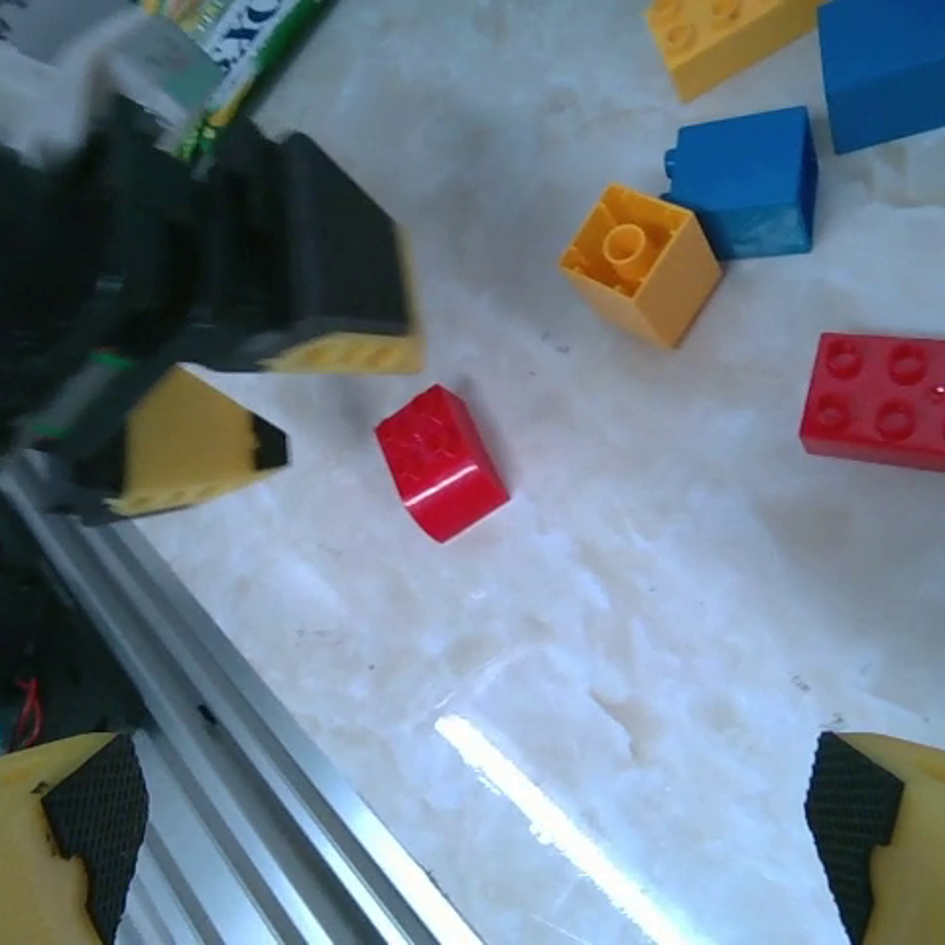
Pushing the blue brick at column 743, row 172 rightward: does that bring it nearer the image centre? no
After a pan to centre the yellow brick at column 638, row 260 that goes twice as far as needed, on which side of centre does the yellow brick at column 638, row 260 end up, left or right? left
